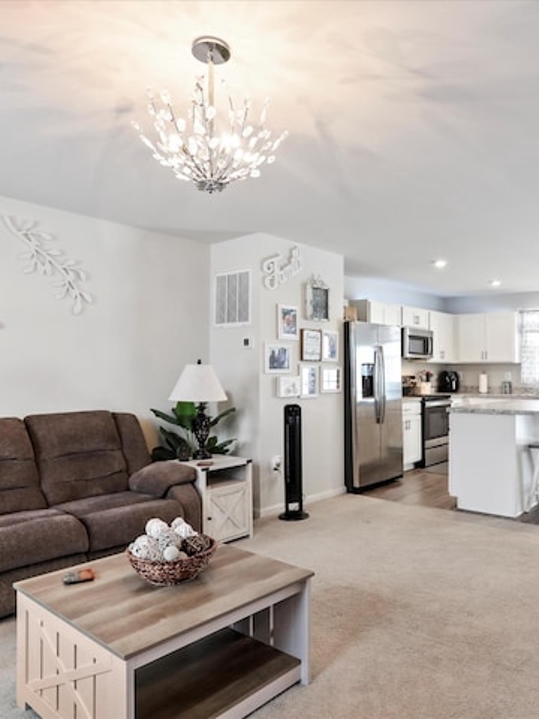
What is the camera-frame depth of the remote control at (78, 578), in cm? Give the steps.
Opposite edges: (62, 580), (95, 574)
Physical span parallel to the image plane ≈ 13.9 cm
Span in pixels = sqrt((95 - 62)^2 + (580 - 574)^2) = 34 px
Focal length ≈ 520 px
Depth = focal length * physical span / span in pixels = 520 * 13.9 / 34 = 212.6 cm
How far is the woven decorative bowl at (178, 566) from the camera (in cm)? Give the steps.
Opposite edges: (129, 563), (216, 544)
Physical span parallel to the image plane ≈ 35.8 cm
Span in pixels = sqrt((216 - 129)^2 + (563 - 544)^2) = 89 px
Depth = focal length * physical span / span in pixels = 520 * 35.8 / 89 = 209.2 cm
